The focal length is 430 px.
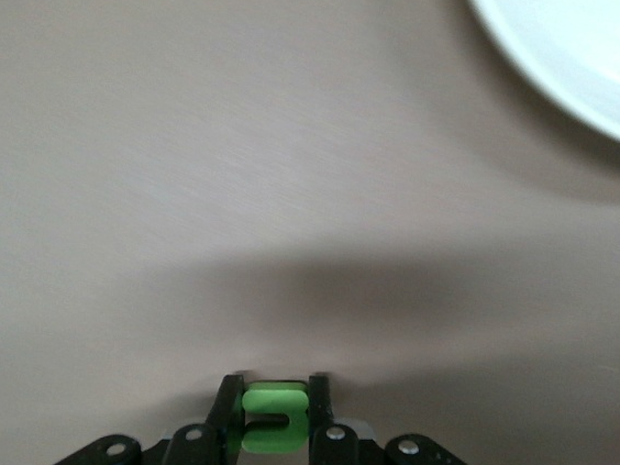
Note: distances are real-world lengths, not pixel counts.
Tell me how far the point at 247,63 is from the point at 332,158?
49mm

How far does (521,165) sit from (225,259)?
0.117 m

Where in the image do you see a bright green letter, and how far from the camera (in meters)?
(274,418), 0.150 meters

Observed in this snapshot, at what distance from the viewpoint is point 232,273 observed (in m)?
0.163

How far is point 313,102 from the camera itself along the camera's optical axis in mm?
162

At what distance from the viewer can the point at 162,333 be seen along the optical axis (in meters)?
0.164

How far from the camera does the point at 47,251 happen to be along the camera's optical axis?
0.540 ft

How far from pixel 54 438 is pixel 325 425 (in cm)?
11.9

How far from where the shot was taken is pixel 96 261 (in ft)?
0.539

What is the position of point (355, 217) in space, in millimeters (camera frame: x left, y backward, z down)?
(-17, -162, -6)

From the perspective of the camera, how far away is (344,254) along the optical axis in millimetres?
162

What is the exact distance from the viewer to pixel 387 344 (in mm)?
162

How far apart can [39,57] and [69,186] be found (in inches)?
2.03

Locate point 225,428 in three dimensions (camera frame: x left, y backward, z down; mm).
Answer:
(25, -125, 58)

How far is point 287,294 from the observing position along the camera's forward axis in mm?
163
